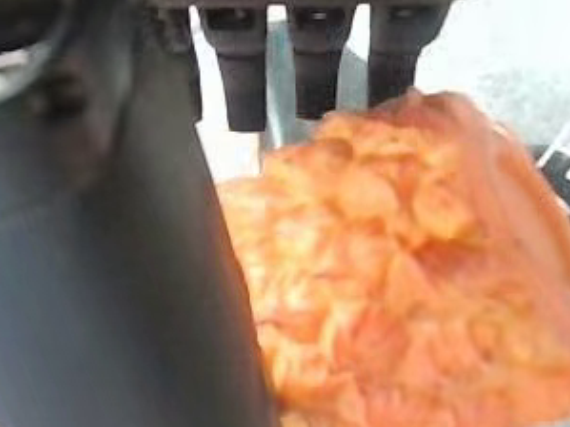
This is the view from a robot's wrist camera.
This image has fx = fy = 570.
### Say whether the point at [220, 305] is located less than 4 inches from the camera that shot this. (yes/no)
Yes

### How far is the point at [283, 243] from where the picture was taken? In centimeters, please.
10.8

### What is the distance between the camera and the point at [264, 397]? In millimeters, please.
85

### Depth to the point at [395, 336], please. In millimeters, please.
105

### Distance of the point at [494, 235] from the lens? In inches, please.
4.4

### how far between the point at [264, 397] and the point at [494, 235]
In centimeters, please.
5.6

